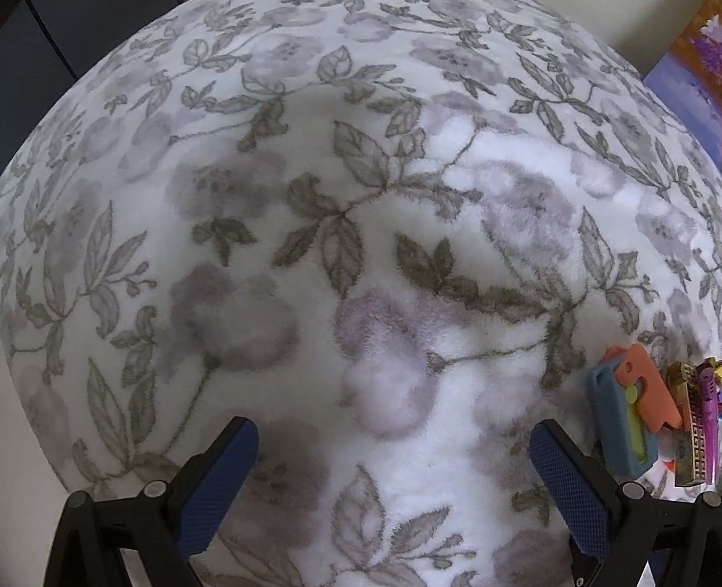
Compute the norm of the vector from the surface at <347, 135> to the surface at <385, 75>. About 6.5 centimeters
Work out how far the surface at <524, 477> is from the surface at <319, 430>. About 9.9 centimeters
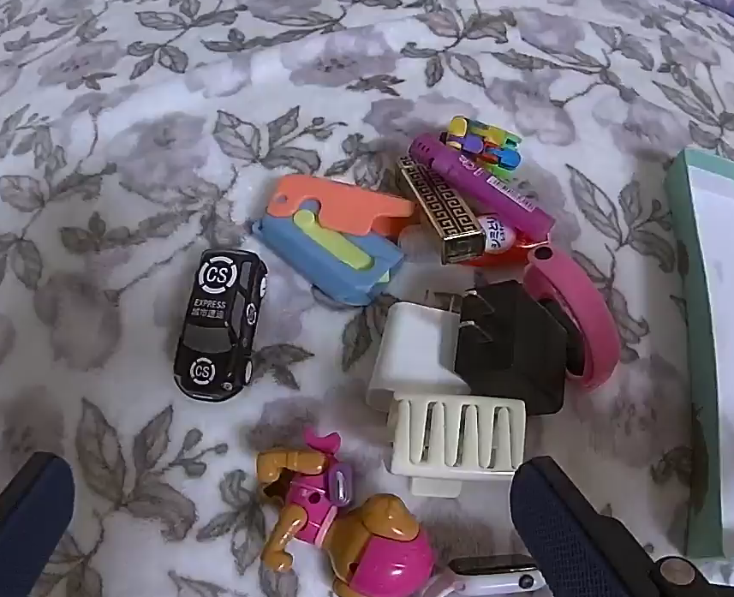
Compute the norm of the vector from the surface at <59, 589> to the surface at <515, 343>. About 21.9 centimeters
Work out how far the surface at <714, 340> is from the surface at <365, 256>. About 17.6 centimeters
